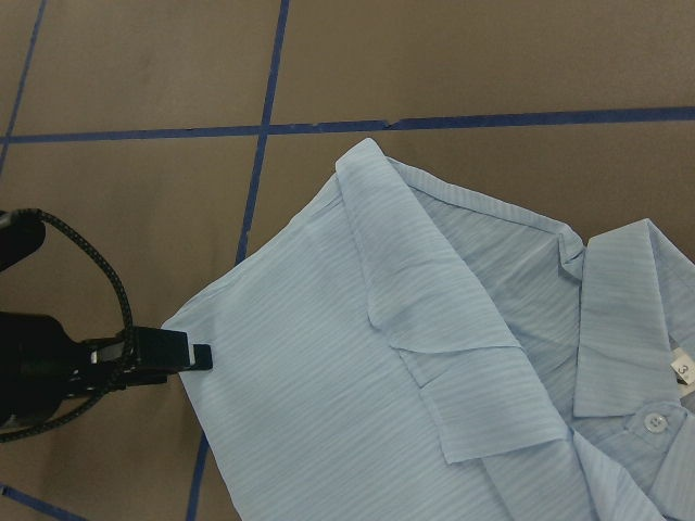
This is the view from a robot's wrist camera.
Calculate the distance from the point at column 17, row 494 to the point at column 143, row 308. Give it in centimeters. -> About 23.5 centimeters, straight-line.
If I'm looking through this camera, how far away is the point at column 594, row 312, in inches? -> 13.3 inches or so.
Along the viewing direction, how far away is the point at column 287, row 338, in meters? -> That's 0.426 meters.
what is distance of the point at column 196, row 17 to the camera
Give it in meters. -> Roughly 0.550 meters.
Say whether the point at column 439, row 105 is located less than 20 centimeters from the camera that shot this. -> No.
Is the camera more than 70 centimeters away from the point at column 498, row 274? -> No.
